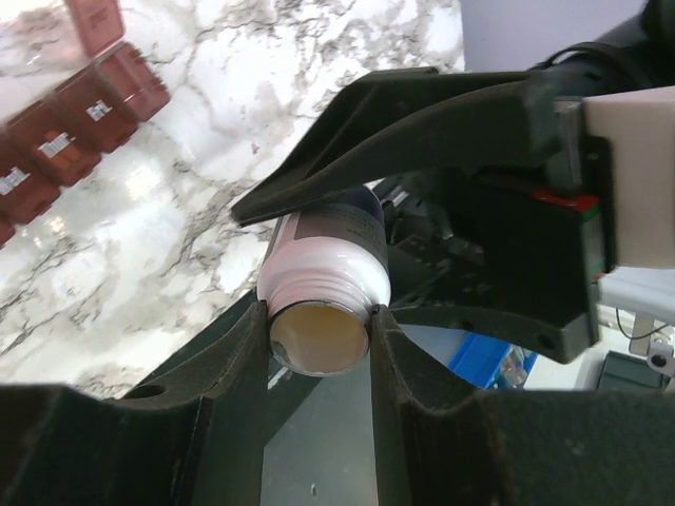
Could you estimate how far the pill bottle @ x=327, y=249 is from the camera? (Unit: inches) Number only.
5.6
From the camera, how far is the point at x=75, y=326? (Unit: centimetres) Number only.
25.9
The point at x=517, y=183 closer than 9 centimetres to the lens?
No
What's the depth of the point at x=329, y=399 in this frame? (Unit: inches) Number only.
19.4
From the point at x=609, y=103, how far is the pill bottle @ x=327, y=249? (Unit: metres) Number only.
0.092
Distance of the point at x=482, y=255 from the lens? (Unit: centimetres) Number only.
18.0
